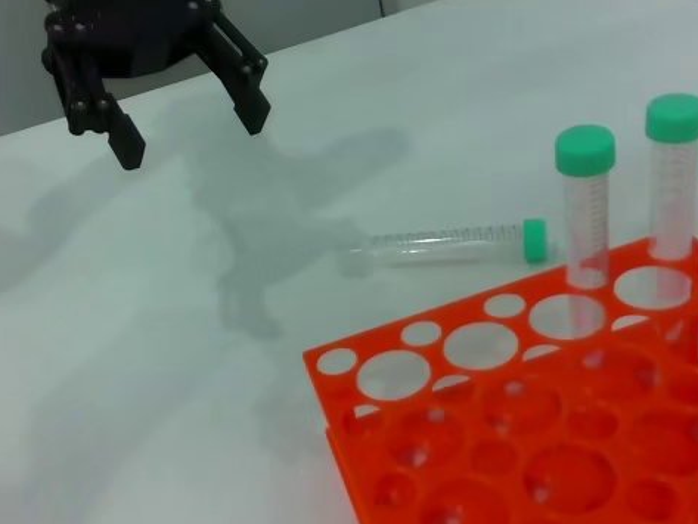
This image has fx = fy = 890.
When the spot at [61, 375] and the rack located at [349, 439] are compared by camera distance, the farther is the spot at [61, 375].
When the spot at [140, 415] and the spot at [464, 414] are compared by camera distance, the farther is the spot at [140, 415].
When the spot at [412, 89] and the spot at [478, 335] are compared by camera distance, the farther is the spot at [412, 89].
